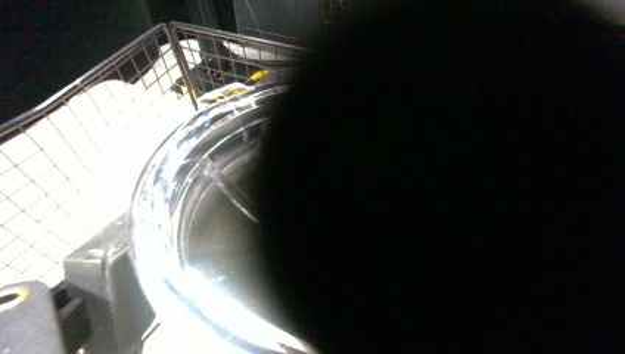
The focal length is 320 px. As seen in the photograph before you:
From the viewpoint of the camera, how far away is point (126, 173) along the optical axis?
368 millimetres

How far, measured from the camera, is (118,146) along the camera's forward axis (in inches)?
15.53

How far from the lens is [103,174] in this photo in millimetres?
366

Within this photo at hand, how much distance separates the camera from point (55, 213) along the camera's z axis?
1.104 ft

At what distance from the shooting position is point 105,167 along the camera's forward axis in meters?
0.37

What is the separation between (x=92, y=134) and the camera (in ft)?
1.34

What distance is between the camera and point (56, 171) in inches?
14.51
